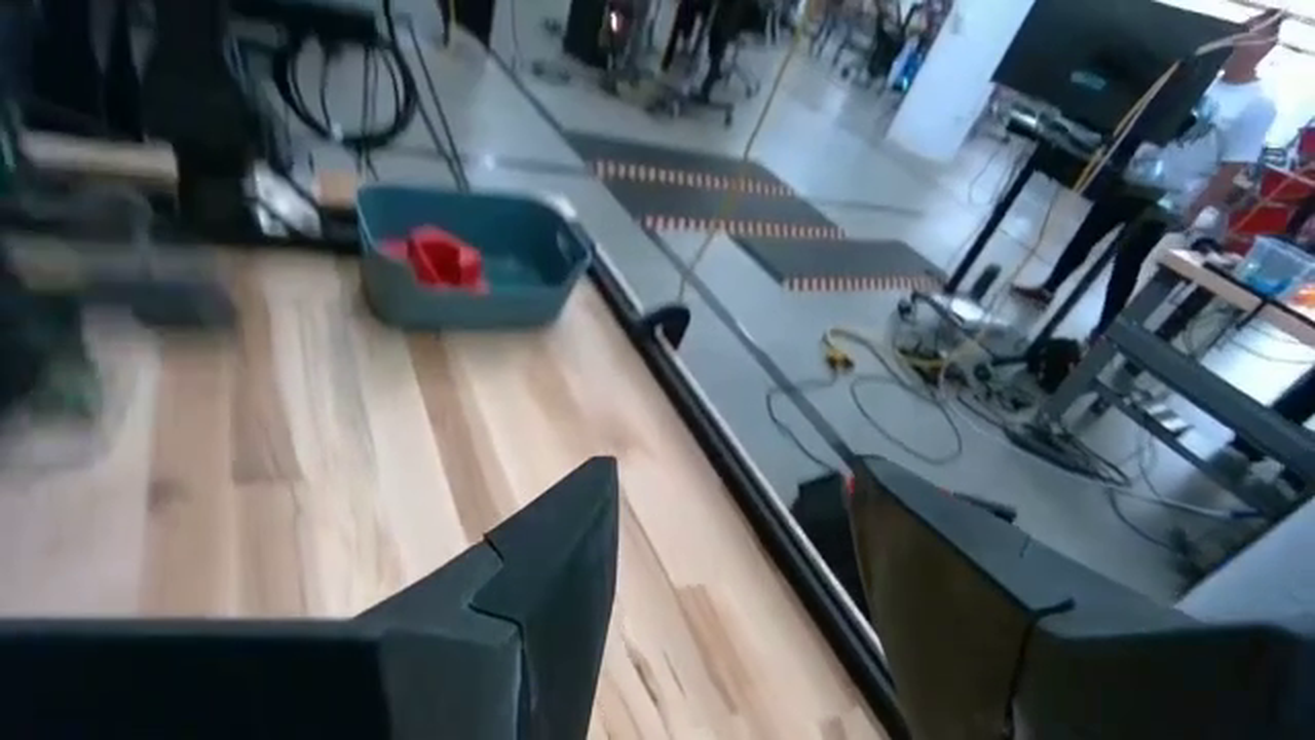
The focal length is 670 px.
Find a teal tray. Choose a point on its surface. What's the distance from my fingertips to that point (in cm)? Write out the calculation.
Where the fingertips would meet: at (730, 488), depth ≈ 10.9 cm
Teal tray: at (537, 247), depth ≈ 73.9 cm
Forward = object depth − fingertip depth = 73.9 − 10.9 = 63.0 cm
Right of the fingertips ≈ -15.3 cm
Down from the fingertips ≈ -15.9 cm
Straight-line distance = √(forward² + right² + down²) = √(63.0² + (-15.3)² + (-15.9)²) = 66.8 cm
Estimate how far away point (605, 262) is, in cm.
79.1
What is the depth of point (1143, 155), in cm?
265.3
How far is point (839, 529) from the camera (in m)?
1.32
